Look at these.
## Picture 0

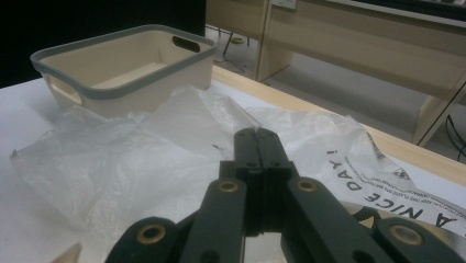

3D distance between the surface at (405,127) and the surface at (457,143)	29.8 cm.
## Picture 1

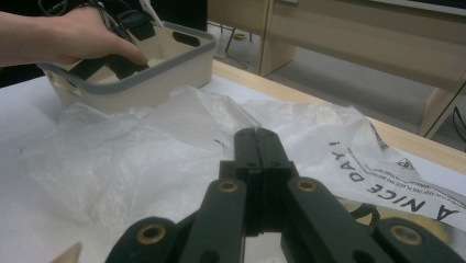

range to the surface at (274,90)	52.8 cm.
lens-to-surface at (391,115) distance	172.0 cm.
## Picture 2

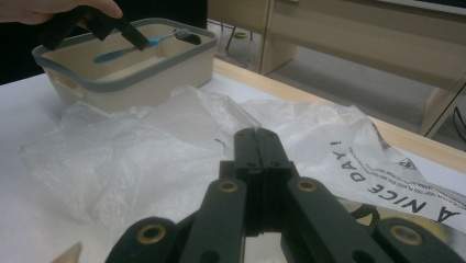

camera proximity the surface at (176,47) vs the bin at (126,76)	The bin at (126,76).
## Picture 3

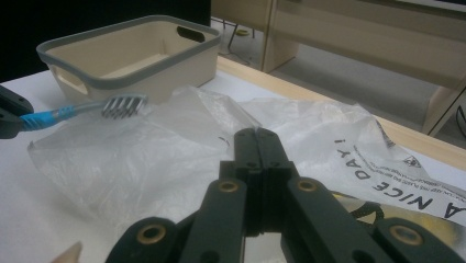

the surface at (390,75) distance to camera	218.0 cm.
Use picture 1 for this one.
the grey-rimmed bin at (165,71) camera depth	37.9 cm.
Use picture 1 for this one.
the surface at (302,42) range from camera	165.9 cm.
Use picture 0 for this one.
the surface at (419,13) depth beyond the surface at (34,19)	48.6 cm.
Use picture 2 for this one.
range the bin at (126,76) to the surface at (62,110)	17.3 cm.
